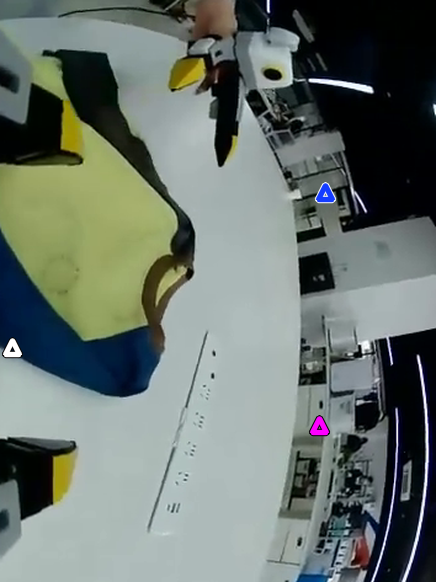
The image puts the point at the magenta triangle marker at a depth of 178.2 cm.
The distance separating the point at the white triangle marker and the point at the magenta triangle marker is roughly 217.7 cm.
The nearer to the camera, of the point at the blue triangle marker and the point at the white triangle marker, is the point at the white triangle marker.
